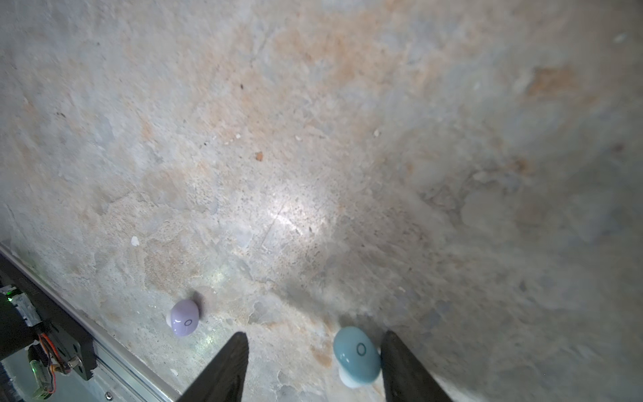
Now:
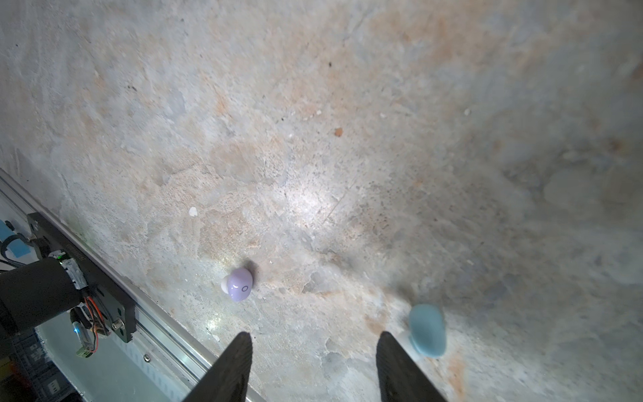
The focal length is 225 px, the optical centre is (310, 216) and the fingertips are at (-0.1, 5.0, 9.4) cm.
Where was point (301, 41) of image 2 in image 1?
[211, 63]
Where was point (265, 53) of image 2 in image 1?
[180, 76]
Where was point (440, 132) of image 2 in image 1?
[354, 154]
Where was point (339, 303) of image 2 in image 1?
[285, 334]
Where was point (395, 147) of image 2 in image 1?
[314, 171]
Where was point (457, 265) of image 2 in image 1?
[390, 292]
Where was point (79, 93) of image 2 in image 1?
[12, 120]
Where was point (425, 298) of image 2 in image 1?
[365, 327]
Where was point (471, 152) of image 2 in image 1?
[386, 175]
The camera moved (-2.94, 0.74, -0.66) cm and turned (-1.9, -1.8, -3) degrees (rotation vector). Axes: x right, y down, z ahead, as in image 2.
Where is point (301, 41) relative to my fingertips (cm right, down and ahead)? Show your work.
Match in image 1: (211, 63)
Lens distortion: small
With the camera's turn undone = (211, 63) rotated by (1.9, 1.8, 3) degrees = (225, 49)
Disparity in x = 225 - 301 = -76 px
Pixels from centre = 225 - 310 = -85 px
Depth = (focal length · move right - pixels from centre · move ahead) / disparity = (225 · (-2.94) - (-85) · (-0.66)) / (-76) = (-661.5 - 56.1) / (-76) = -717.6 / (-76) = 9.4 cm
Right of the camera ≈ -0.4 cm
Down from the camera ≈ -6.9 cm
Offset = (right, down, depth) - fingertips = (-0.4, -6.9, 9.4) - (-0.1, 5.0, 9.4) = (-0.3, -11.9, 0.0) cm
If I closed now, would that point be between the fingertips? no
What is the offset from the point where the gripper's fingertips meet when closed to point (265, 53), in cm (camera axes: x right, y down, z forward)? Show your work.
Match in image 1: (180, 76)
Lens distortion: small
With the camera's turn undone = (180, 76) rotated by (1.9, 1.8, 3) degrees = (194, 61)
Disparity in x = 194 - 265 = -71 px
Pixels from centre = 194 - 310 = -116 px
Depth = (focal length · move right - pixels from centre · move ahead) / disparity = (225 · (-2.94) - (-116) · (-0.66)) / (-71) = (-661.5 - 76.56) / (-71) = -738.06 / (-71) = 10.4 cm
Right of the camera ≈ -2.1 cm
Down from the camera ≈ -7.1 cm
Offset = (right, down, depth) - fingertips = (-2.1, -7.1, 10.4) - (-0.1, 5.0, 9.4) = (-2.0, -12.1, 1.0) cm
If I closed now, would that point be between the fingertips? no
